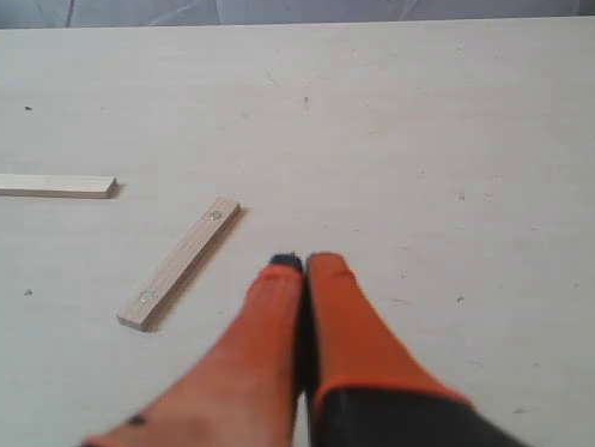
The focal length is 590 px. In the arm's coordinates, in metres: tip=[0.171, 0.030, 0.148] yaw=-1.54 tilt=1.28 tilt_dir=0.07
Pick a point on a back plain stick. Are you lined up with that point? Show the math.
Back plain stick: pixel (43, 186)
Where the gripper would land if lowered straight down: below the image
Gap right in the image ≈ -0.218 m
Gap up in the image ≈ 0.258 m
Image right, in the arm's axes = (cos(yaw), sin(yaw)) = (cos(-1.54), sin(-1.54)) = (0.031, -1.000)
Image up, in the arm's axes = (-sin(yaw), cos(yaw)) = (1.000, 0.031)
Move = gap right * image right + gap up * image up = -0.218 * (0.031, -1.000) + 0.258 * (1.000, 0.031) = (0.251, 0.226) m
New position = tip + move = (0.171, 0.030) + (0.251, 0.226) = (0.422, 0.256) m
Length of the move = sqrt(0.251^2 + 0.226^2) = 0.338 m
Lined up (within 0.02 m)? 0.338 >= 0.02, so no
